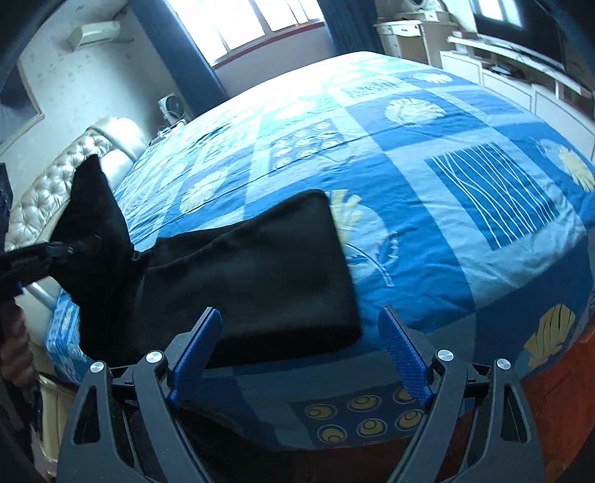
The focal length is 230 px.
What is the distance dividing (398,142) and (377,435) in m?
0.404

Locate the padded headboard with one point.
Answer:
(41, 193)

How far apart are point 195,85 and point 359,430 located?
3.384 metres

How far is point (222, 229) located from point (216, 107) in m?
1.411

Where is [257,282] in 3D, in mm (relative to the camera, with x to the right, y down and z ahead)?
(-39, 30, 205)

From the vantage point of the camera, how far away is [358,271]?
0.209m

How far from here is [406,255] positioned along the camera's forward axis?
0.647 ft

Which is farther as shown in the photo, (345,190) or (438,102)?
(438,102)

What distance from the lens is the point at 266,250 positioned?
220mm

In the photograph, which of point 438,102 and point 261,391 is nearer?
point 261,391

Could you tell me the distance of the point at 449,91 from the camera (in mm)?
361

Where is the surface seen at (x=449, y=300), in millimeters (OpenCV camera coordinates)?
(125, 42, 159)

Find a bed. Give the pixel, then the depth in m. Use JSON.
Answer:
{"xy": [465, 208], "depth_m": 0.195}

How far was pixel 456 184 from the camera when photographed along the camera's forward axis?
8.49 inches

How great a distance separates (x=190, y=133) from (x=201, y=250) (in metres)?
1.064

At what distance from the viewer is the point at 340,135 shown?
0.369m

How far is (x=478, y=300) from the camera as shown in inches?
5.82

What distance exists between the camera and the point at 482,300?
146 mm

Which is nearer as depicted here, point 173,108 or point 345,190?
point 345,190
